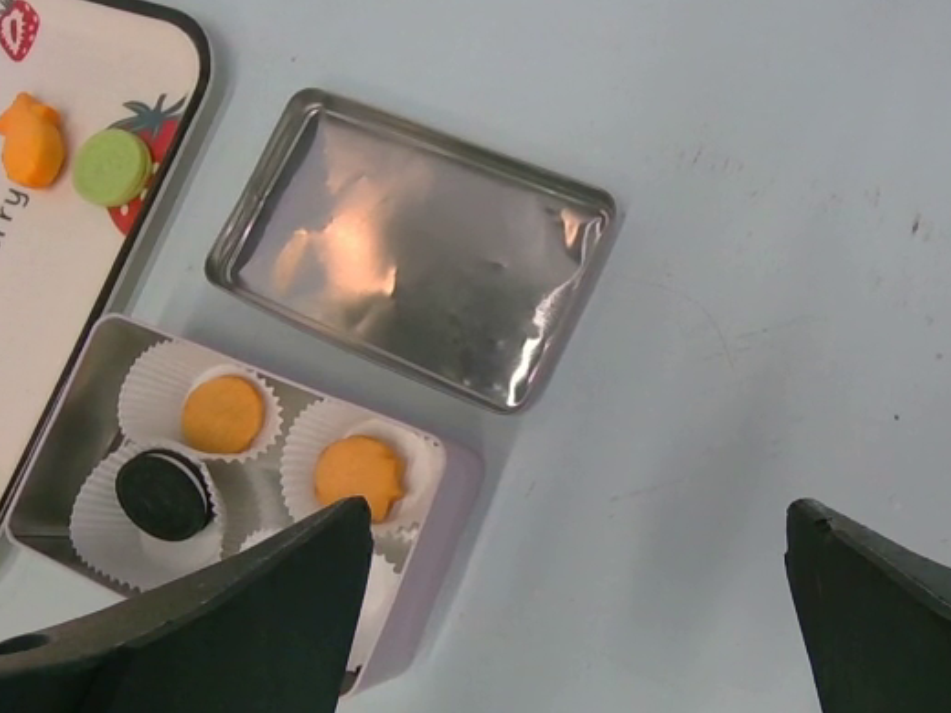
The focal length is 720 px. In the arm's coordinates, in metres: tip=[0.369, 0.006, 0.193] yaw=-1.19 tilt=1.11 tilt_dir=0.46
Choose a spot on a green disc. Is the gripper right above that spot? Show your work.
Green disc: at (110, 163)
Going straight down, the gripper lands at: (637, 553)
Error right in the image ≈ -0.285 m
Error up in the image ≈ 0.213 m
Image right, in the arm's axes = (cos(yaw), sin(yaw)) = (cos(-1.19), sin(-1.19)) = (0.372, -0.928)
Image up, in the arm's axes = (-sin(yaw), cos(yaw)) = (0.928, 0.372)
Move = error right · image right + error up · image up = -0.285 · (0.372, -0.928) + 0.213 · (0.928, 0.372) = (0.092, 0.344) m
Target = tip + move = (0.369, 0.006) + (0.092, 0.344) = (0.461, 0.350) m
Length of the move = √(0.092² + 0.344²) = 0.356 m
Lined up (within 0.02 m)? 0.356 ≥ 0.02, so no
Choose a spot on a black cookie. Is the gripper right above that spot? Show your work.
Black cookie: at (163, 496)
Going straight down, the gripper lands at: (637, 553)
Error right in the image ≈ -0.221 m
Error up in the image ≈ 0.027 m
Image right, in the arm's axes = (cos(yaw), sin(yaw)) = (cos(-1.19), sin(-1.19)) = (0.372, -0.928)
Image up, in the arm's axes = (-sin(yaw), cos(yaw)) = (0.928, 0.372)
Move = error right · image right + error up · image up = -0.221 · (0.372, -0.928) + 0.027 · (0.928, 0.372) = (-0.057, 0.215) m
Target = tip + move = (0.369, 0.006) + (-0.057, 0.215) = (0.312, 0.221) m
Length of the move = √((-0.057)² + 0.215²) = 0.222 m
Lined up (within 0.02 m)? 0.222 ≥ 0.02, so no
